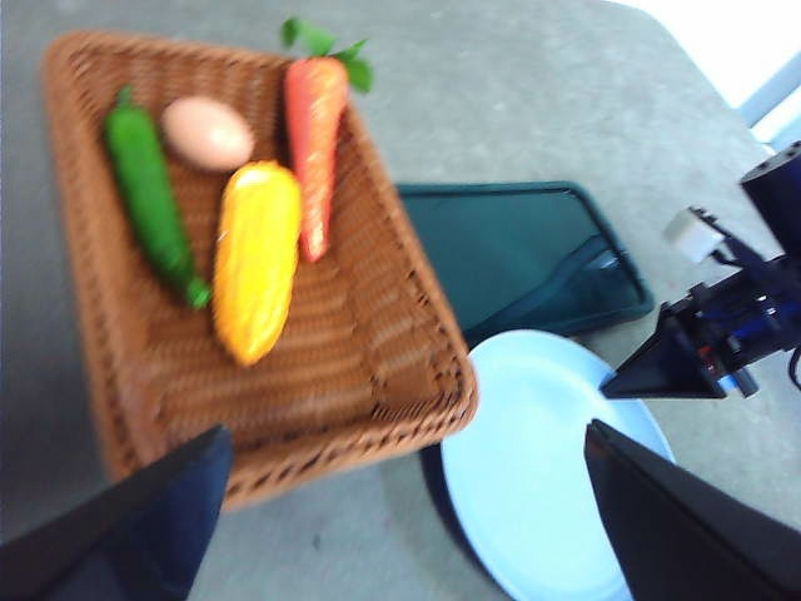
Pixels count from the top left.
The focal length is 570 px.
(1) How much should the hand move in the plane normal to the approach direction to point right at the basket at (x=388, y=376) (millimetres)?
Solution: left 15 millimeters, down 102 millimeters
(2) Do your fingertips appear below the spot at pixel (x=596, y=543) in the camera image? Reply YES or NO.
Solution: NO
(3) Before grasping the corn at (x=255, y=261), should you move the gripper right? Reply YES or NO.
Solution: NO
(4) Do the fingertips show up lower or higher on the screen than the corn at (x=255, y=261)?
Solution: lower
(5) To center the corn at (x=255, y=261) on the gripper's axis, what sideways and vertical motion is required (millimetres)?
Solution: left 89 millimeters, down 21 millimeters
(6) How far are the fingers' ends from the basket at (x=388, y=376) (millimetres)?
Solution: 243 millimeters
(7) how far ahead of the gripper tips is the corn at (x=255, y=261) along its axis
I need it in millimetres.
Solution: 208 millimeters
